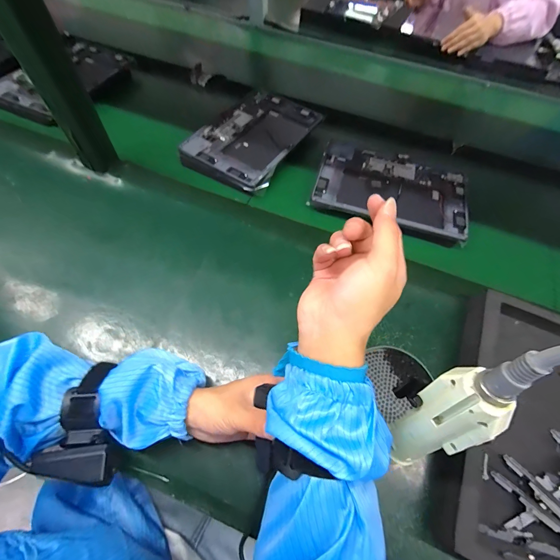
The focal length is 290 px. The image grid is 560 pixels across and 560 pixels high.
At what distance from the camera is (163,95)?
0.68 meters

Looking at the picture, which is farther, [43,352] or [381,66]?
[381,66]

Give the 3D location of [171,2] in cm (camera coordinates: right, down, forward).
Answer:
(-34.0, -87.3, 91.0)

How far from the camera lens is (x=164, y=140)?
0.61m

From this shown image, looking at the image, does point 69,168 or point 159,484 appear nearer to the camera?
point 159,484

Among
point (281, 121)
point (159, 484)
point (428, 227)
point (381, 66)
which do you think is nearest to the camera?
point (159, 484)

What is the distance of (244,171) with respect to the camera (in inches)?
19.92

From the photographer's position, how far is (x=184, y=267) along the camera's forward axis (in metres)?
0.42

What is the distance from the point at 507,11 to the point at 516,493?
1.10m

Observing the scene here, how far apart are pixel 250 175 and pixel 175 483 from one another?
1.454 feet

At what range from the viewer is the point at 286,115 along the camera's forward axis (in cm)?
59.8

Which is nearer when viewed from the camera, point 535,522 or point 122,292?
point 535,522

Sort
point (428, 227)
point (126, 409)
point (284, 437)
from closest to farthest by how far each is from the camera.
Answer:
point (284, 437), point (126, 409), point (428, 227)

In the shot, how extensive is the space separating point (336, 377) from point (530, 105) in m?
1.00

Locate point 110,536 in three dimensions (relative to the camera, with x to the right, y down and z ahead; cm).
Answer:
(-16.4, 24.7, 28.0)

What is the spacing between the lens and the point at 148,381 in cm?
28.4

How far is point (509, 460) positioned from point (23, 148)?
846 millimetres

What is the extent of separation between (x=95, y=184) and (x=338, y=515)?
0.55 metres

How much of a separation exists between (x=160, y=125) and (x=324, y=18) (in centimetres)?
60.4

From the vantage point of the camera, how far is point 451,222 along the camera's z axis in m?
0.47

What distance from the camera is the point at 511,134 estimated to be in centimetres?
70.5

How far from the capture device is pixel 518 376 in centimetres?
15.4

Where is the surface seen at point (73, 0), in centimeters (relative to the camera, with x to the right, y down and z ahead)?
(-64.5, -87.3, 90.4)
